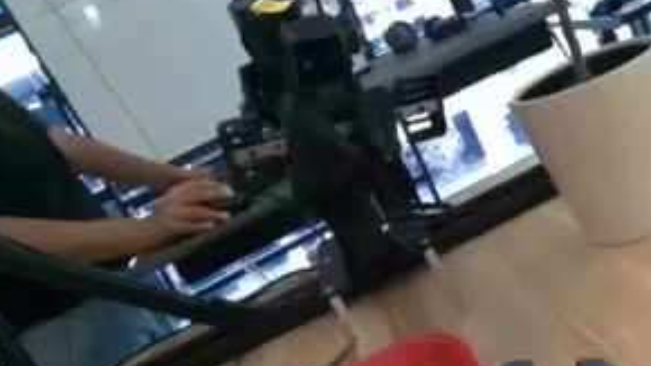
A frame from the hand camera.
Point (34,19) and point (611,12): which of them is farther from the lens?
point (34,19)

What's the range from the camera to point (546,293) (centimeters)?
55.9

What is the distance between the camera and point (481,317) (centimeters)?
57.5

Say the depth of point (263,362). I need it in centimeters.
73.0

